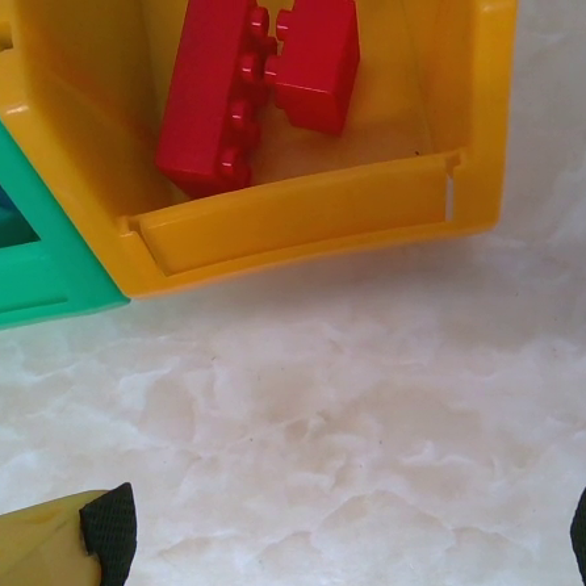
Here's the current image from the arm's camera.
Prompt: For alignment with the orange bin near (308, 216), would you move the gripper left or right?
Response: left

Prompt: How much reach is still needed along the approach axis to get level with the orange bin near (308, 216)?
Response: 79 millimetres

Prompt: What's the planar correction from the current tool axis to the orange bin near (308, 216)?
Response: left: 12 millimetres; up: 35 millimetres

